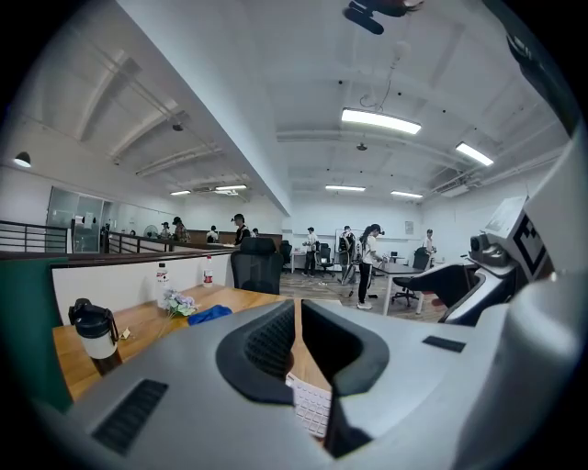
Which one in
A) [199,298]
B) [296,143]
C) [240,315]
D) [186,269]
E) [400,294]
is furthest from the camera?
[296,143]

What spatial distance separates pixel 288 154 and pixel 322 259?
3372mm

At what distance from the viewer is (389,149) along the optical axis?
242.8 cm

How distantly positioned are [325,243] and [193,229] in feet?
17.200

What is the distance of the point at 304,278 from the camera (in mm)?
4107

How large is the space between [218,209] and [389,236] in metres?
6.563

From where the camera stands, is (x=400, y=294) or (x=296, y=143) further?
(x=296, y=143)

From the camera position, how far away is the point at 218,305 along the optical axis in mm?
593

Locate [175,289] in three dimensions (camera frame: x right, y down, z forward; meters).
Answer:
(-0.548, 0.257, 0.498)

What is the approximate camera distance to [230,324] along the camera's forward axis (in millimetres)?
62

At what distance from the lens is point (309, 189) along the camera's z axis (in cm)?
466.9

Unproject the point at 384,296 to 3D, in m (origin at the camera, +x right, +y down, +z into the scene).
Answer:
(2.012, 1.378, 2.605)

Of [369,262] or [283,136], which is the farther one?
[283,136]

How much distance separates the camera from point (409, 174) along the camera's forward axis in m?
3.392

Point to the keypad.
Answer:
(311, 407)

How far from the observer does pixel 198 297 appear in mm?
670

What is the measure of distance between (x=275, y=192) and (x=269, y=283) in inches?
83.99

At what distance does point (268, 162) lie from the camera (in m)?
2.377
